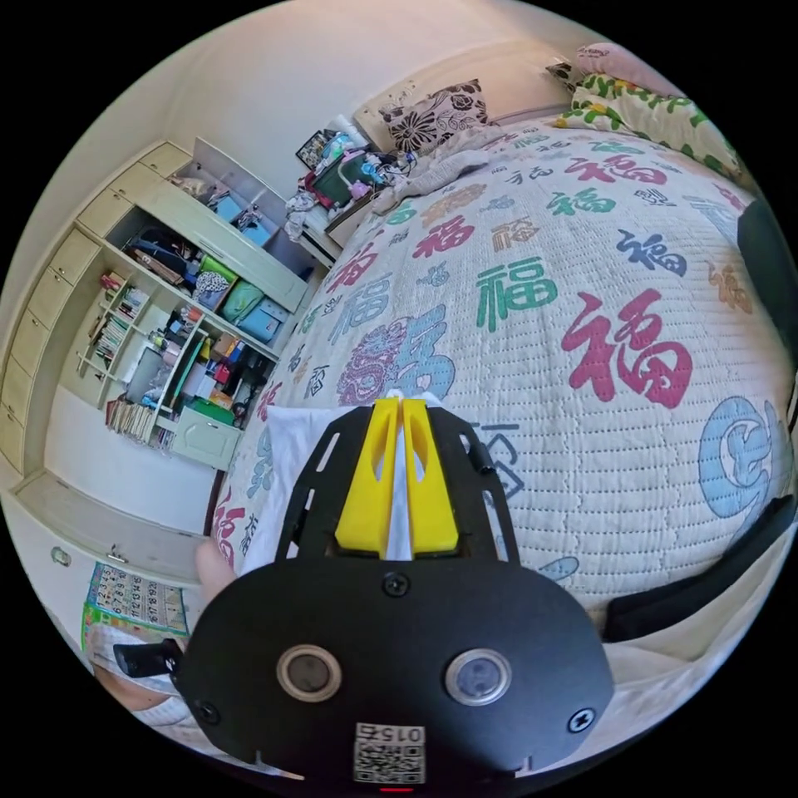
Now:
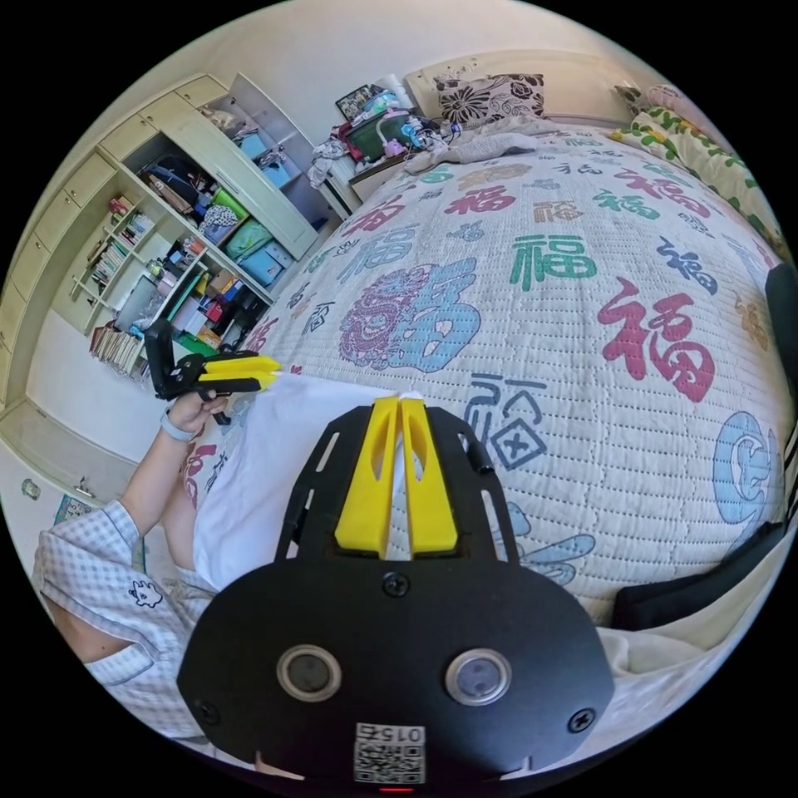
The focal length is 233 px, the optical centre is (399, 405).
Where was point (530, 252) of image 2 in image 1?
[493, 287]
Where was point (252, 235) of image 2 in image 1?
[245, 296]
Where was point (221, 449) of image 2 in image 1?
[250, 511]
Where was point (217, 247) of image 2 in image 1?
[214, 312]
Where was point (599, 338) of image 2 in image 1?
[565, 367]
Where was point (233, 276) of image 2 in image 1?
[234, 338]
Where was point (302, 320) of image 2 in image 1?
[303, 384]
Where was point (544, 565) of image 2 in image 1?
hidden
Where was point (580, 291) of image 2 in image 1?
[542, 321]
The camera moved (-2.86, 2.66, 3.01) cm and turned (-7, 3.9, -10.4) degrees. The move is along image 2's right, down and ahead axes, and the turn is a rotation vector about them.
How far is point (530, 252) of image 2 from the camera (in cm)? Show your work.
In image 1: (493, 287)
Lens distortion: too large to triangulate
Depth ≈ 21.8 cm
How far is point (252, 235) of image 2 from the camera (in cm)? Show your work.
In image 1: (245, 296)
Lens distortion: too large to triangulate
Depth ≈ 159.3 cm
